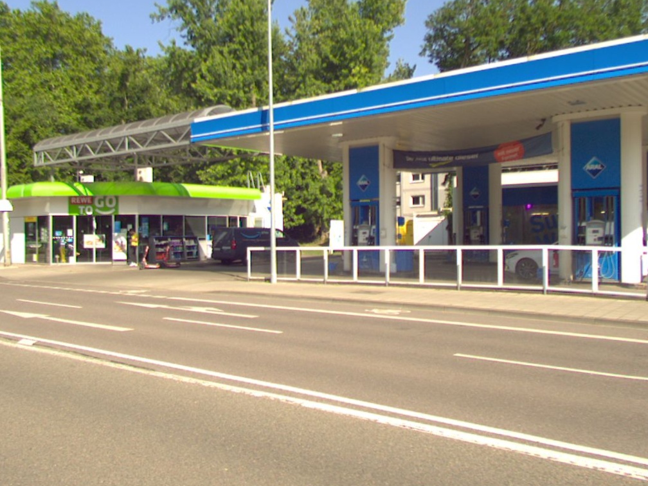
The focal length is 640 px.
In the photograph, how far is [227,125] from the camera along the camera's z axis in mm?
21669

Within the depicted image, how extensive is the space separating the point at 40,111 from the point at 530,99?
48227mm

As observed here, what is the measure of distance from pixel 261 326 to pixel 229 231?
832 inches

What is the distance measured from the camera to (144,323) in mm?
10900

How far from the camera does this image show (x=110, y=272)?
27.5 meters

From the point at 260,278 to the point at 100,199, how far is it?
545 inches

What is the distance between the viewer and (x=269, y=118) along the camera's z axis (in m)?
20.3

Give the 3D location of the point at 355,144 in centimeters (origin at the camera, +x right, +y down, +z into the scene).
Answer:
(108, -344, 2299)

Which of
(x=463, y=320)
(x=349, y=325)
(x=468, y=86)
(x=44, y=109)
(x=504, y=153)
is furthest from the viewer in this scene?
(x=44, y=109)

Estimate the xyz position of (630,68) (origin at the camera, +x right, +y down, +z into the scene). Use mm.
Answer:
(6477, -3610, 14064)

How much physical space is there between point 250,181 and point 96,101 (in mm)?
20880

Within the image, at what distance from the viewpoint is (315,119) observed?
19.3 meters

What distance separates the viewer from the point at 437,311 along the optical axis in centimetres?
1345

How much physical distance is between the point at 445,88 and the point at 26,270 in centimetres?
2171

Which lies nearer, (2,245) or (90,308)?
(90,308)

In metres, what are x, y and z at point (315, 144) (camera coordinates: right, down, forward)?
(-0.37, -3.62, 24.35)

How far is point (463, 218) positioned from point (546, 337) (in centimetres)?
2673

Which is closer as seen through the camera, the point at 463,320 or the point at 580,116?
the point at 463,320

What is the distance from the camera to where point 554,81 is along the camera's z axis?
1502 cm

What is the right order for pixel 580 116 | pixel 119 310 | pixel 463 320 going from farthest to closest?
pixel 580 116, pixel 119 310, pixel 463 320

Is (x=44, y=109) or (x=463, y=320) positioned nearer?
(x=463, y=320)

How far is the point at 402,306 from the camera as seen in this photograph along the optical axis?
563 inches

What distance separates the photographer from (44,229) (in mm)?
31600
